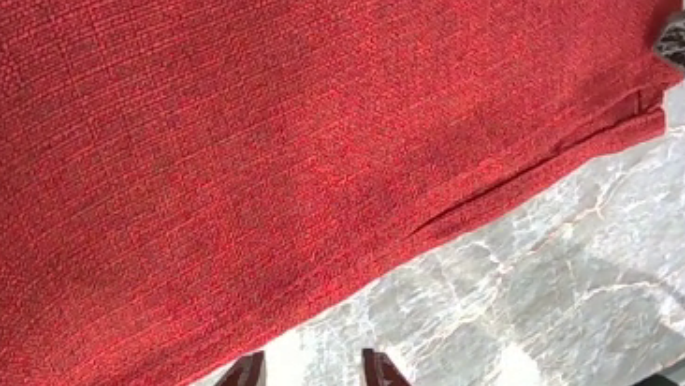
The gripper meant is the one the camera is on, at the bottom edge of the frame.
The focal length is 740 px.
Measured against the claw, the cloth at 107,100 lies left.
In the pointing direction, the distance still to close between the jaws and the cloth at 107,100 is 4.0 centimeters.
